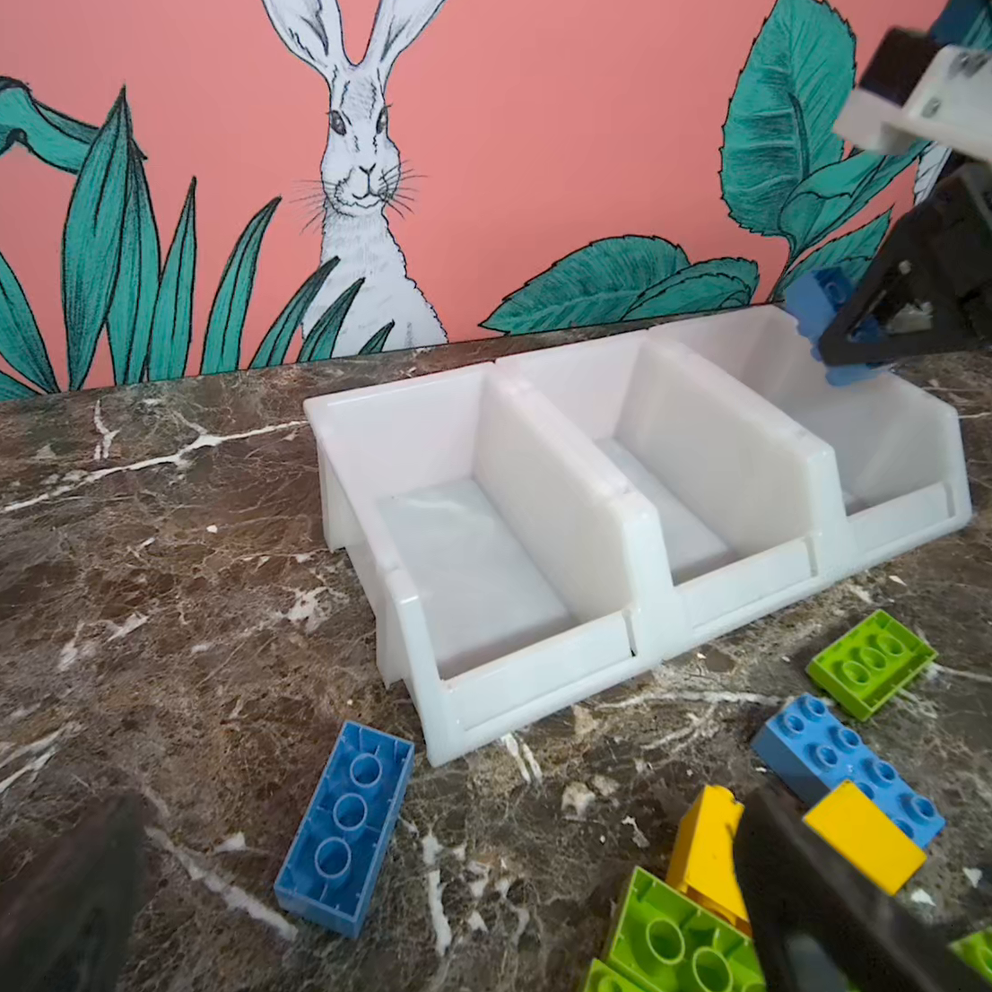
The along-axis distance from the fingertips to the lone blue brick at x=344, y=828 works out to 8.8 cm.
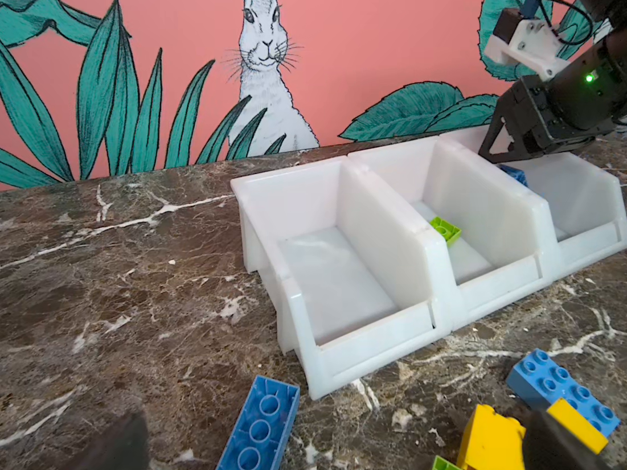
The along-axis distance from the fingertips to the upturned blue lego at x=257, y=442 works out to 8.8 cm.
